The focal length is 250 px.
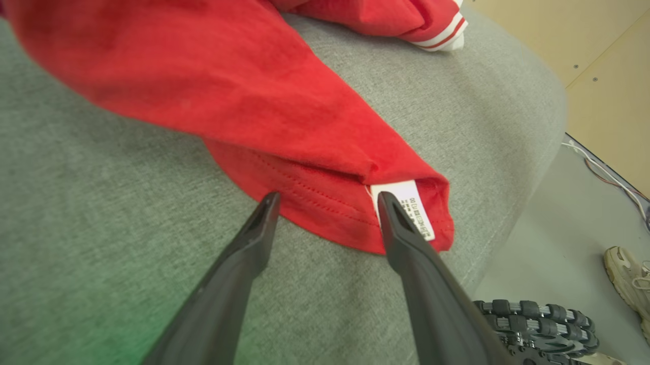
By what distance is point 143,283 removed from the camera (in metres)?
0.077

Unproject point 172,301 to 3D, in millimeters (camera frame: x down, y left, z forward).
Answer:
(41, 48, 77)

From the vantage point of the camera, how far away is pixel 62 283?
0.225 ft

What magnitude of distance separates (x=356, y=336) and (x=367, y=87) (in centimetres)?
14.0

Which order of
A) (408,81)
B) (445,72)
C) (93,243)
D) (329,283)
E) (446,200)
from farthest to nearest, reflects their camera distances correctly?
(445,72) > (408,81) > (446,200) > (329,283) > (93,243)

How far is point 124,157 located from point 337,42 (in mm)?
148

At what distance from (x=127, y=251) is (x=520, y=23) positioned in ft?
4.769

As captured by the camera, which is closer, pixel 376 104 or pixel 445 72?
pixel 376 104

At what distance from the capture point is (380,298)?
10.3 cm

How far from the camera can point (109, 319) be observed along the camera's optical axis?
70 mm

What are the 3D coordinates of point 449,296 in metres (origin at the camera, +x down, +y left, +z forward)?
(0.031, -0.032, 0.062)

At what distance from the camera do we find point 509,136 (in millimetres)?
201

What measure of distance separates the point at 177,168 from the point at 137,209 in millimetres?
19

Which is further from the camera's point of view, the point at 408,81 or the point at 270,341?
the point at 408,81

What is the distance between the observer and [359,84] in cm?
16.2

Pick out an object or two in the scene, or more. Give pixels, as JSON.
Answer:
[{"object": "garment", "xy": [229, 91]}]

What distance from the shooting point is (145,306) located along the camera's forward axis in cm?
7.5

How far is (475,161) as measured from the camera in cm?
16.9
